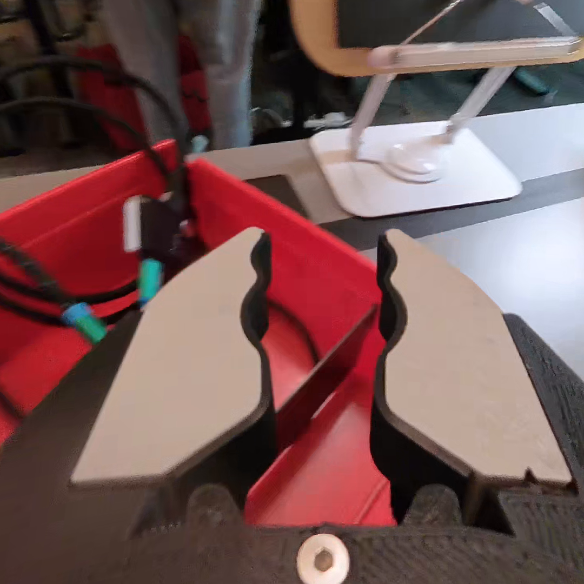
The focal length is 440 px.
### Depth reading at the surface at (421, 388)?
About 76 mm.

### Of the surface at (427, 385) and the surface at (48, 11), which has the smaller depth?
The surface at (427, 385) is closer.

### What distance separates the surface at (455, 22) from the surface at (421, 388)?
They're about 391 mm apart.

### Depth reading at the surface at (559, 478)?
Depth: 61 mm.

### Where along the depth axis is the surface at (22, 86), counting from the camera?
Roughly 1911 mm.

